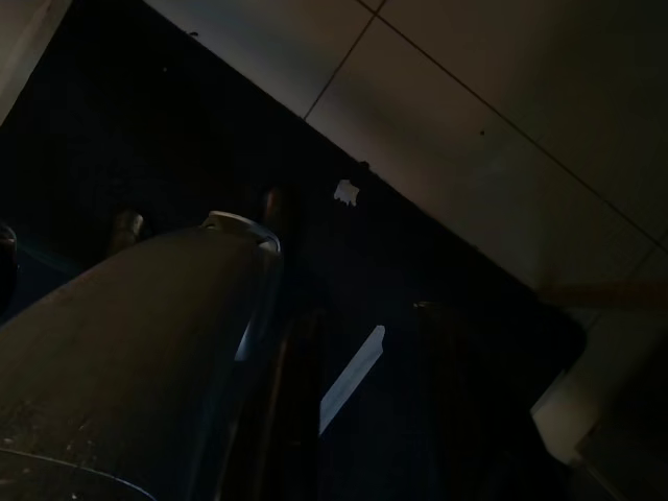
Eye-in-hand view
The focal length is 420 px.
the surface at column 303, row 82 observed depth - 57.0 centimeters
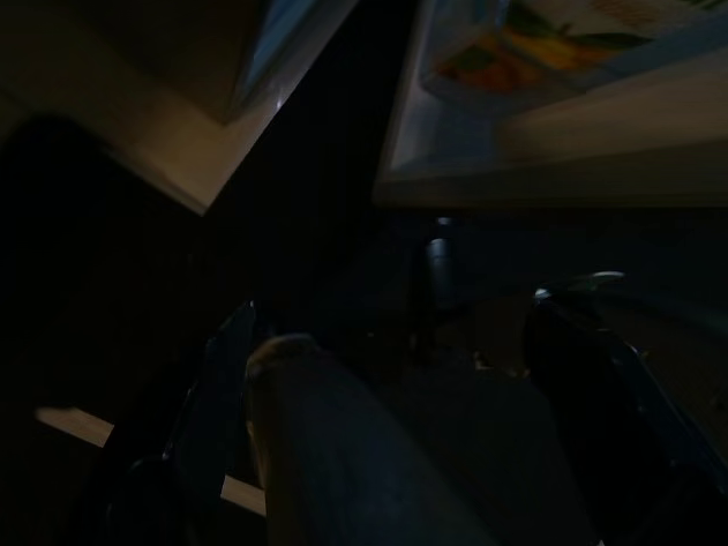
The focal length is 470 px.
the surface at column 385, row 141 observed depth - 54.9 centimeters
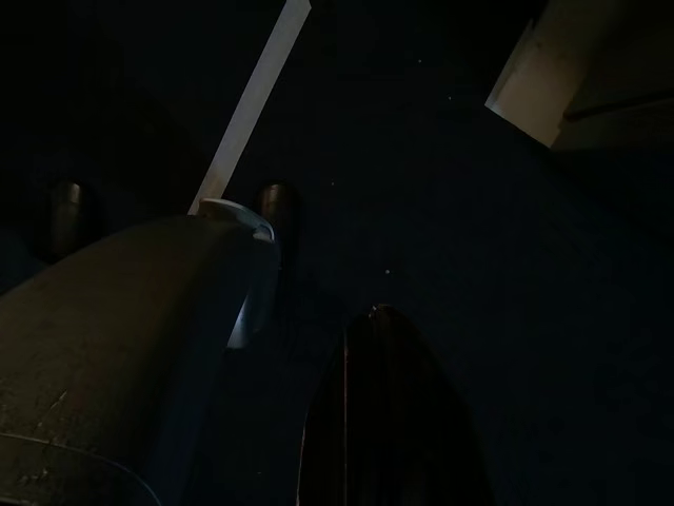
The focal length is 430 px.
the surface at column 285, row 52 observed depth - 57.9 centimeters
